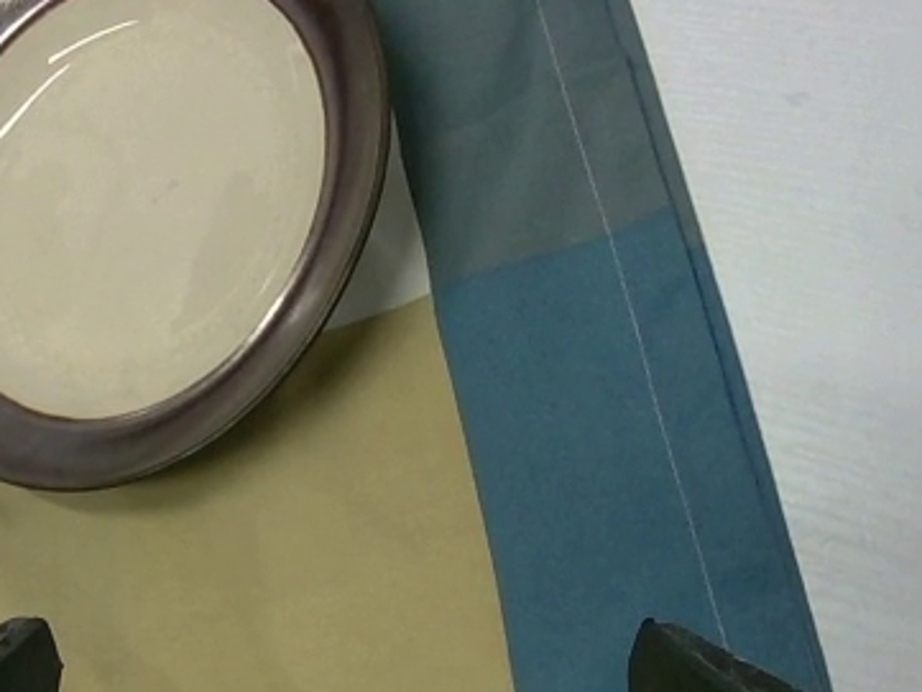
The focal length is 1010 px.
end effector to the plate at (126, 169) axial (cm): 25.2
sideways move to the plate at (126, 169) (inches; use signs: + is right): -3.1
